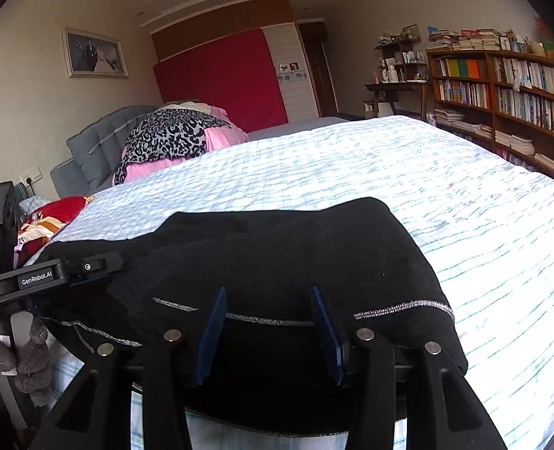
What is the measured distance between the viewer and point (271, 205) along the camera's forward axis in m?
0.356

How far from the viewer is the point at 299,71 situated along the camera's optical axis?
3.257m

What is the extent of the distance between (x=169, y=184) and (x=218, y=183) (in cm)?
20.9

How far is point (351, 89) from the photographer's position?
378.5 centimetres

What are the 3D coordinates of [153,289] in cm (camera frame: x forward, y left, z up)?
(16.4, 9.9, -5.2)

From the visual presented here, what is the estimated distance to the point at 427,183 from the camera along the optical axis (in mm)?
291

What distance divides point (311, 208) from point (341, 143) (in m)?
0.325

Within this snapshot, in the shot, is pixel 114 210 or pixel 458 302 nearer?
pixel 458 302

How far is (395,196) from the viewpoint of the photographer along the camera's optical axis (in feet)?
0.932

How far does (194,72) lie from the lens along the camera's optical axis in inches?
112.65

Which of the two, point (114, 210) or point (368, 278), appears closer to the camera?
point (368, 278)

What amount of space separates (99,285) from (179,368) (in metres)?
0.187

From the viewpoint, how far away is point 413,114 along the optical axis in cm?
235.1

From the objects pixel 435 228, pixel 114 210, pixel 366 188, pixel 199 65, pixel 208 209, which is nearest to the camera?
pixel 435 228

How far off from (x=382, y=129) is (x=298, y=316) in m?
0.638

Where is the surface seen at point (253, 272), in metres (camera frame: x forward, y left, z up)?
(0.158, 0.016, -0.032)

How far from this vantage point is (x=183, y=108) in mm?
1449

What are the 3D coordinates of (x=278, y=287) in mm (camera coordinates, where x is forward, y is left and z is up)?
(143, -1, -40)

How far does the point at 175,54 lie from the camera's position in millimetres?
2758

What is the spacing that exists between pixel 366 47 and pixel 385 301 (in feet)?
13.443

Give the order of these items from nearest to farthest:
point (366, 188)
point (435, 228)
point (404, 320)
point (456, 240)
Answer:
point (404, 320), point (456, 240), point (435, 228), point (366, 188)

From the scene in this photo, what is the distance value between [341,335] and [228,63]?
3.788 m

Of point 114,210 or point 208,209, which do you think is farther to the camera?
point 114,210
